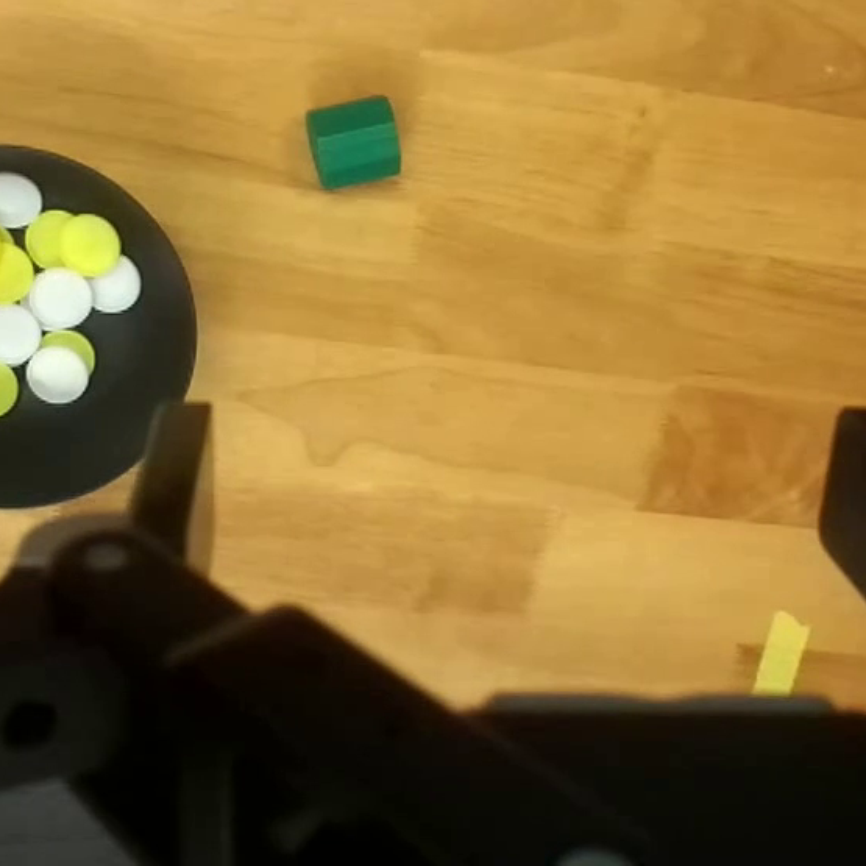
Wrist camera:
| the green faceted block span across (cm) | 4.1 |
| depth of the desk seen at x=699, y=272 (cm) | 59.8 |
